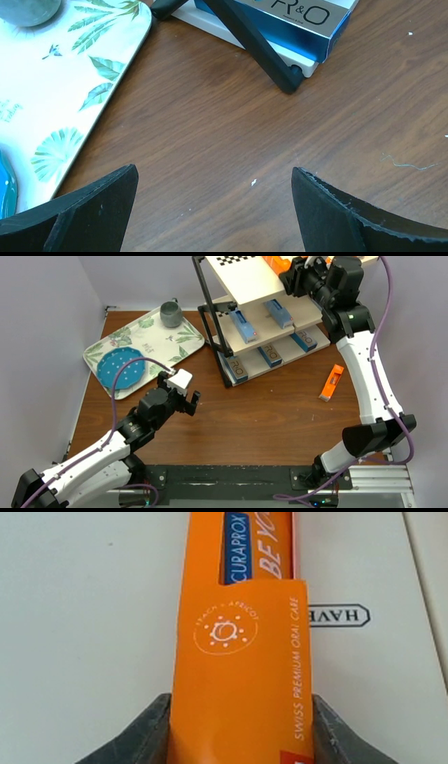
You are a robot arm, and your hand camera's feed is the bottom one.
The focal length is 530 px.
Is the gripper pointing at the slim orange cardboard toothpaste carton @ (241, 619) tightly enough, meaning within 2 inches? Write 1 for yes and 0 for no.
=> 1
